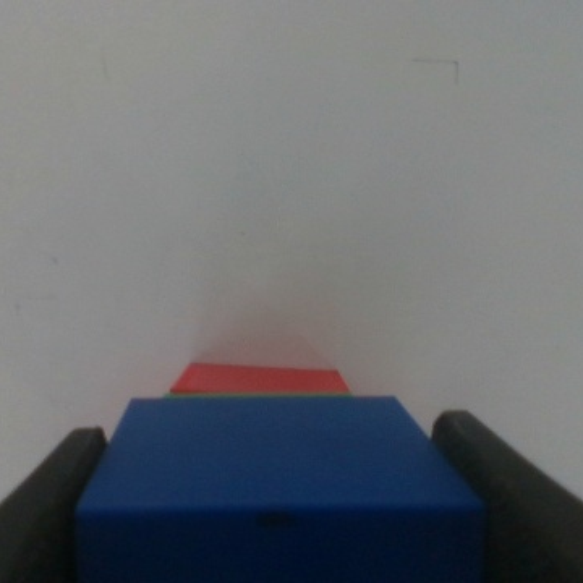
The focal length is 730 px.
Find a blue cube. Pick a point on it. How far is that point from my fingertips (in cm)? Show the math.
Where the fingertips would meet: at (279, 482), depth: about 11.9 cm
Blue cube: at (268, 488), depth: about 10.6 cm
Forward = object depth - fingertip depth = 10.6 - 11.9 = -1.3 cm
Right of the fingertips: about -0.2 cm
Down from the fingertips: about -0.3 cm
Total distance = sqrt(forward^2 + right^2 + down^2) = sqrt((-1.3)^2 + (-0.2)^2 + (-0.3)^2) = 1.3 cm
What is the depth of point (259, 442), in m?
0.13
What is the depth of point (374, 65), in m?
0.25
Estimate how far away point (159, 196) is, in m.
0.24
